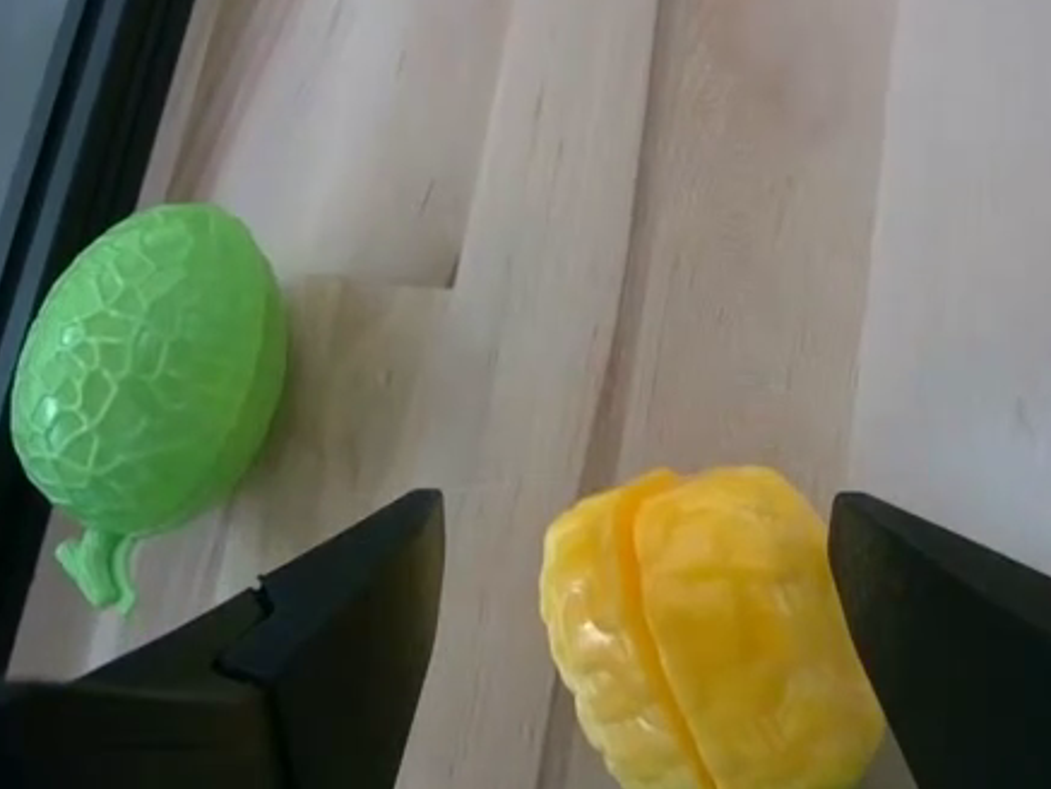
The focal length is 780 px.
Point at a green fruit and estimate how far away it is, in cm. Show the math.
Pixel: (147, 381)
Edge pixels: (47, 496), (259, 251)
Span in pixels = √((259 - 47)² + (496 - 251)²) = 324 px
True span ≈ 6.2 cm
Distance from the camera = focal length · true span / span in pixels = 780 · 6.2 / 324 = 14.9 cm
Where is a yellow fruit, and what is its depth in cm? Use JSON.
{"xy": [732, 718], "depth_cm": 10.9}
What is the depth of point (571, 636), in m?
0.120
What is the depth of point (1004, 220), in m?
0.150
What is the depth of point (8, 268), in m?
0.189
